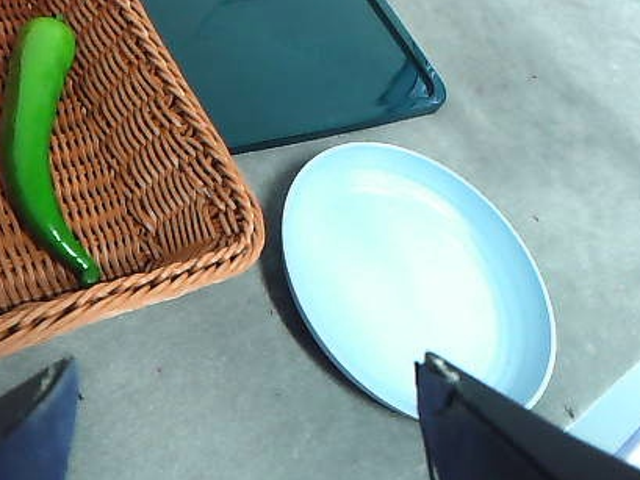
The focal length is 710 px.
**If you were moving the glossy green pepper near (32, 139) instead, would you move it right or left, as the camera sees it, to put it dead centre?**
right

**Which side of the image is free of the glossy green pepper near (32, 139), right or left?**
right

